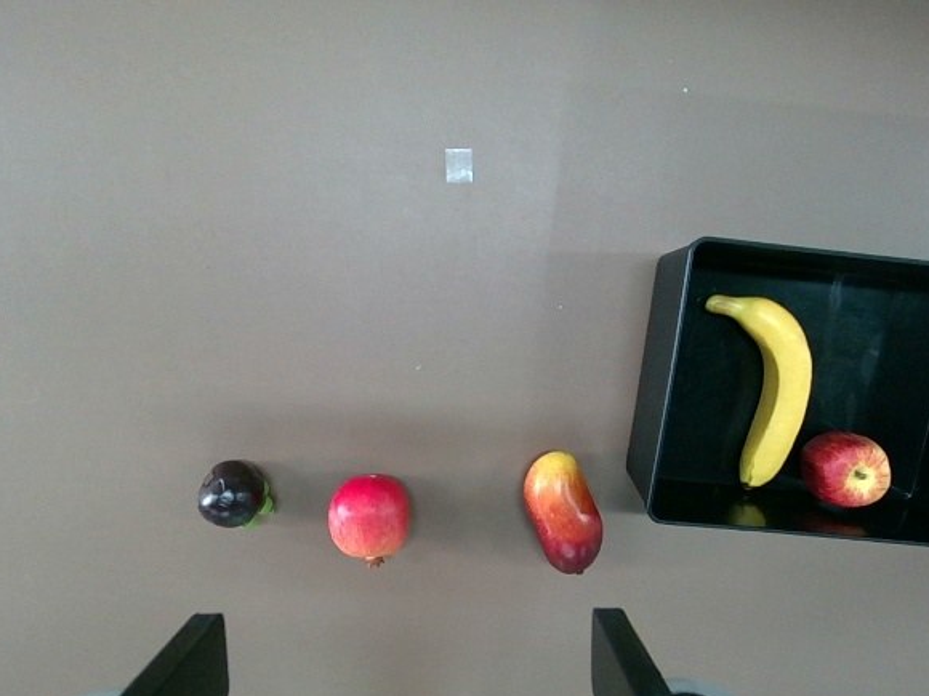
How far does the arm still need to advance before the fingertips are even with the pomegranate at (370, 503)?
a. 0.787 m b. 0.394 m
b
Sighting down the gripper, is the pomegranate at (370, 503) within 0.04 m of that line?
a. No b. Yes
a
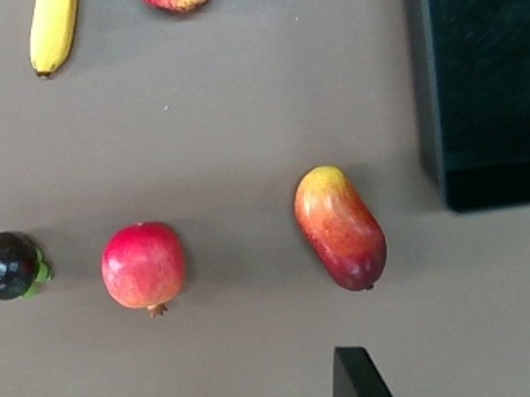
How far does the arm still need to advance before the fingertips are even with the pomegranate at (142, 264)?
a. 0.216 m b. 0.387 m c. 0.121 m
b
